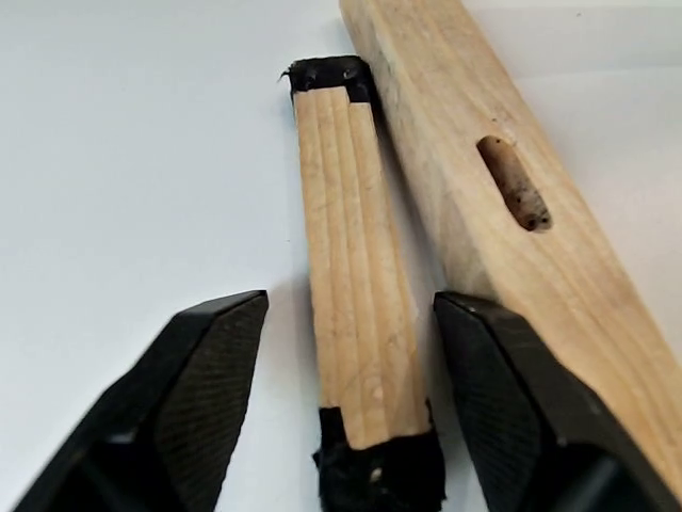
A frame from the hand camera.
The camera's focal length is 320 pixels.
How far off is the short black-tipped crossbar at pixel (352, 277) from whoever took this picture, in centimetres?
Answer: about 9 centimetres
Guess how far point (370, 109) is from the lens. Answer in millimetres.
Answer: about 117 millimetres
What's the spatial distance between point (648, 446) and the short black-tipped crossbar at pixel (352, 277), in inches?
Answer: about 3 inches
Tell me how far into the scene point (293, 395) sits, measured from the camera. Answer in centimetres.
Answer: about 10 centimetres
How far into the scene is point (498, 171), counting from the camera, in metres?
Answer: about 0.10 metres
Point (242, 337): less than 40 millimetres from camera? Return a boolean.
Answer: false
